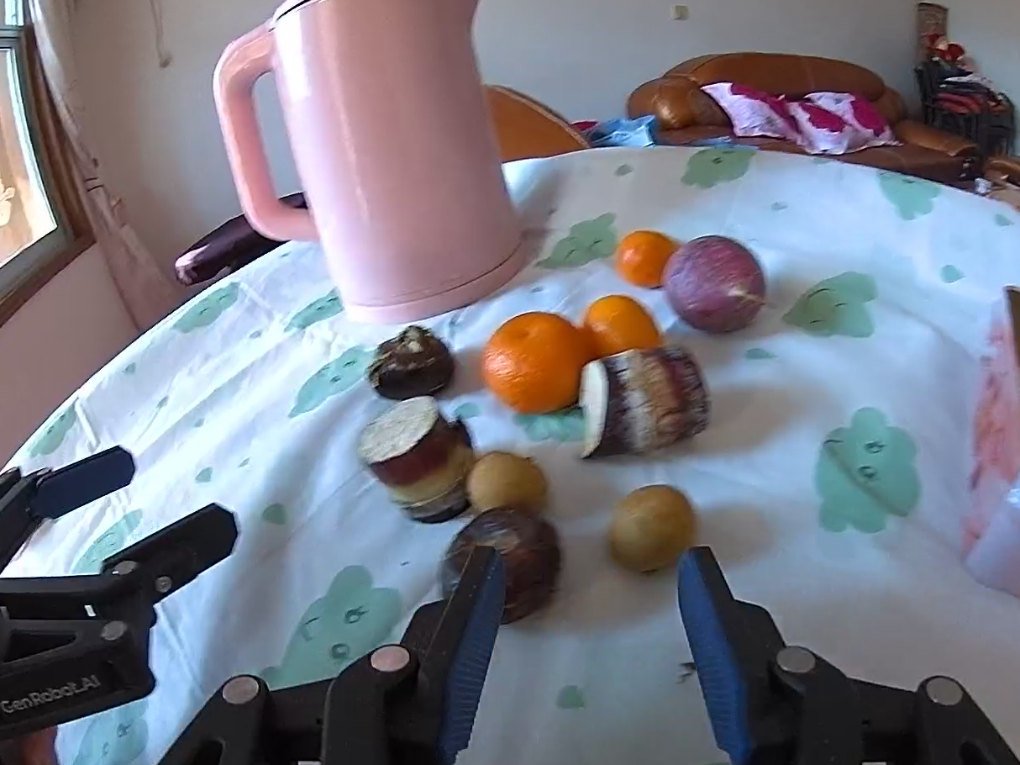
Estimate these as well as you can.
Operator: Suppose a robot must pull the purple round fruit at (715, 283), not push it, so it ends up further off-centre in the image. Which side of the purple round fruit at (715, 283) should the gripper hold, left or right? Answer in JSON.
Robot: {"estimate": "right"}
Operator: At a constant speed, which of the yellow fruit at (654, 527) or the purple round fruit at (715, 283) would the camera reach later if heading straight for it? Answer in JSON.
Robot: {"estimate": "the purple round fruit"}
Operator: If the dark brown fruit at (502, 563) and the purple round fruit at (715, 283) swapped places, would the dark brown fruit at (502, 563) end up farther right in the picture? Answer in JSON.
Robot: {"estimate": "yes"}
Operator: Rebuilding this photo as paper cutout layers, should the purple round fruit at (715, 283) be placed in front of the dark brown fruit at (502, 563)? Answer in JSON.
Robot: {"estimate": "no"}
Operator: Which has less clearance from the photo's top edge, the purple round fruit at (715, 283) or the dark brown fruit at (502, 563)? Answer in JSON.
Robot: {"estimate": "the purple round fruit"}
